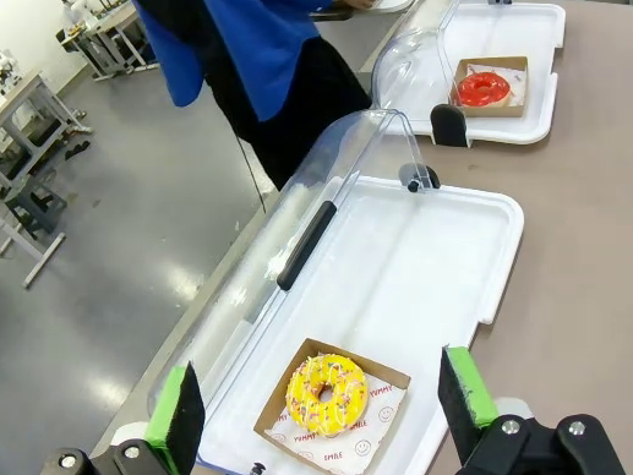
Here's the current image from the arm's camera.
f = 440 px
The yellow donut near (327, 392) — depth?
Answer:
0.48 m
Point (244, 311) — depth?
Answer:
0.37 m
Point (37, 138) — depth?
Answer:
4.21 m
